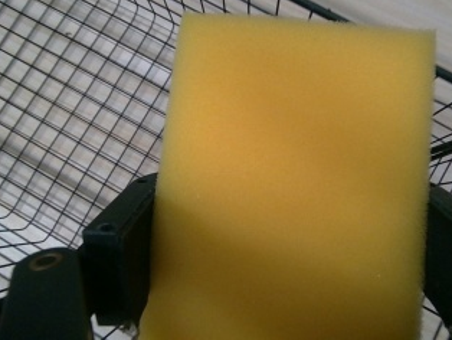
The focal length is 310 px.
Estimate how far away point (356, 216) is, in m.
0.07
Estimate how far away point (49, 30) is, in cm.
19.2
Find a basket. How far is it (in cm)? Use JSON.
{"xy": [59, 59], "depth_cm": 19.0}
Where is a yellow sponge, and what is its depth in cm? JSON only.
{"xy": [288, 244], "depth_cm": 6.7}
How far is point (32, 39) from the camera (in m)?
0.19
